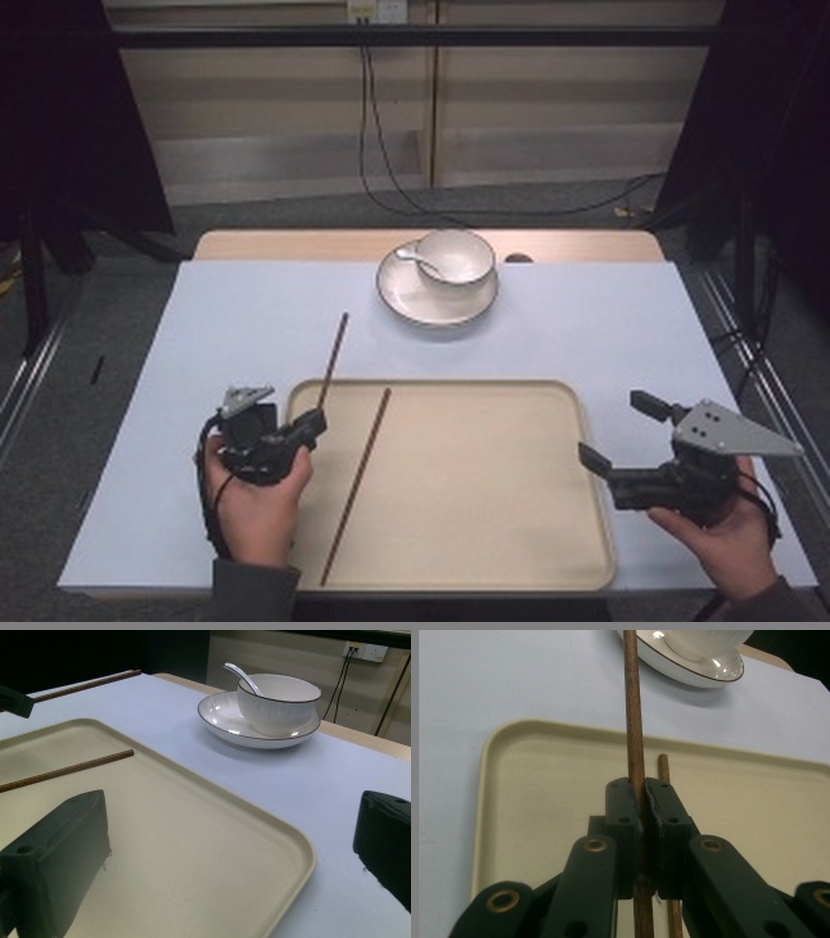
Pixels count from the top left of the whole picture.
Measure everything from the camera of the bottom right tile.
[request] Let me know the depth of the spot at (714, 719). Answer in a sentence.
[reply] From where the picture was taken, the spot at (714, 719) is about 12 inches away.
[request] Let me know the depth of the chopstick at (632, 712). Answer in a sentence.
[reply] From where the picture was taken, the chopstick at (632, 712) is about 5 inches away.
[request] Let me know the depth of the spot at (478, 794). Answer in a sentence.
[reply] From where the picture was taken, the spot at (478, 794) is about 5 inches away.
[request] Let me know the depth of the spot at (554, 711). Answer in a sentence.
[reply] From where the picture was taken, the spot at (554, 711) is about 8 inches away.
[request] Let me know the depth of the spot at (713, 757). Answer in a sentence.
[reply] From where the picture was taken, the spot at (713, 757) is about 10 inches away.
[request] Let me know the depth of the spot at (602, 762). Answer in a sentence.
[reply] From where the picture was taken, the spot at (602, 762) is about 8 inches away.
